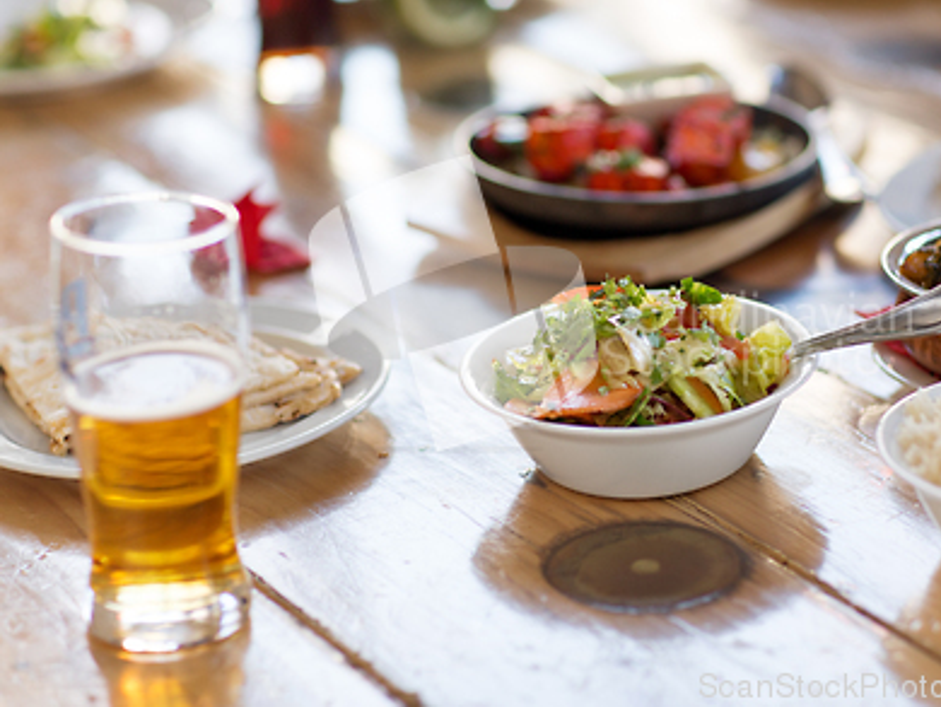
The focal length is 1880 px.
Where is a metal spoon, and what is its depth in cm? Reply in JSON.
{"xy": [893, 322], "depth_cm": 82.2}
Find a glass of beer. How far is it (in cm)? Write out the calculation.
Position in the image: (153, 411)
Edge pixels: (143, 194), (172, 647)
Size in pixels = √((172 − 143)² + (647 − 194)²) = 454 px
Real size ≈ 17.0 cm
Depth = focal length × real size ÷ size in pixels = 1880 × 17.0 ÷ 454 = 70.4 cm
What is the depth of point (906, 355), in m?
0.892
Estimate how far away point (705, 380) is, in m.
0.794
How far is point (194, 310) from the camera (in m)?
0.701
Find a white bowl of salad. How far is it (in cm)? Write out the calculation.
Position in the image: (638, 384)
Edge pixels: (469, 394), (811, 372)
Size in pixels = √((811 − 469)² + (394 − 372)²) = 343 px
Real size ≈ 14.6 cm
Depth = focal length × real size ÷ size in pixels = 1880 × 14.6 ÷ 343 = 80.0 cm
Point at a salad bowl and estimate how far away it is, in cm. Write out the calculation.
Position in the image: (635, 445)
Edge pixels: (466, 392), (766, 430)
Size in pixels = √((766 − 466)² + (430 − 392)²) = 302 px
Real size ≈ 12.8 cm
Depth = focal length × real size ÷ size in pixels = 1880 × 12.8 ÷ 302 = 79.7 cm
